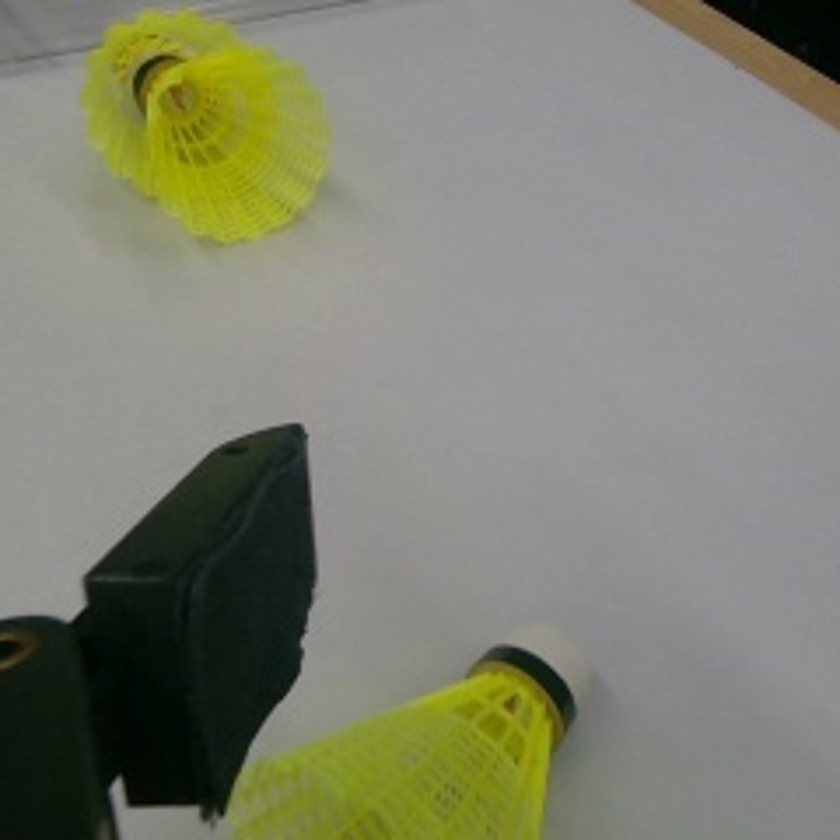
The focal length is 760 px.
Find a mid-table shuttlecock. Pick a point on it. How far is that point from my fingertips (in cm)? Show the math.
Where the fingertips would meet: pixel (572, 478), depth ≈ 11.2 cm
Mid-table shuttlecock: pixel (208, 120), depth ≈ 28.1 cm
Ahead = object depth − fingertip depth = 28.1 − 11.2 = 16.9 cm
Right of the fingertips ≈ -12.2 cm
Down from the fingertips ≈ -12.1 cm
Straight-line distance = √(ahead² + right² + down²) = √(16.9² + (-12.2)² + (-12.1)²) = 24.1 cm
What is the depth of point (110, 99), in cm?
26.0
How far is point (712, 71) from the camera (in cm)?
42.8
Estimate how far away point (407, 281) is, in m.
0.277
